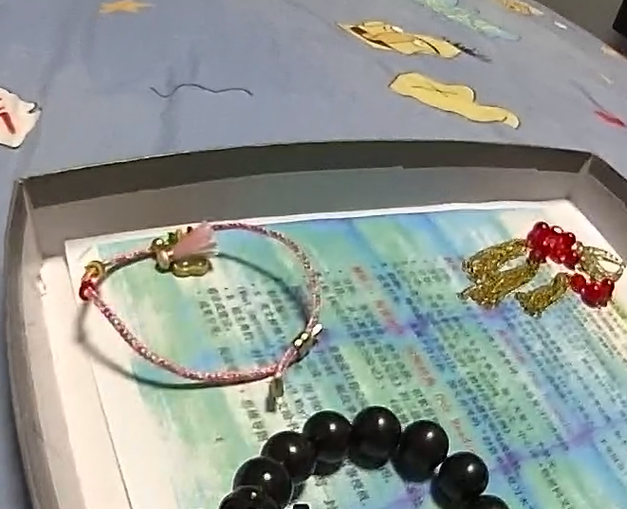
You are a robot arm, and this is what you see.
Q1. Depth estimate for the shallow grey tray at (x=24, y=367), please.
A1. 13.0 cm.

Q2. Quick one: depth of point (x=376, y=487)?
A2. 15.3 cm.

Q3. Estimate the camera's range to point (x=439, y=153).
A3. 26.3 cm.

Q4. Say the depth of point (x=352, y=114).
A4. 34.1 cm.

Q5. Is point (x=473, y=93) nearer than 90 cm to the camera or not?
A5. Yep.

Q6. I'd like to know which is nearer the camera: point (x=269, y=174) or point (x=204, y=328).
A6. Point (x=204, y=328).

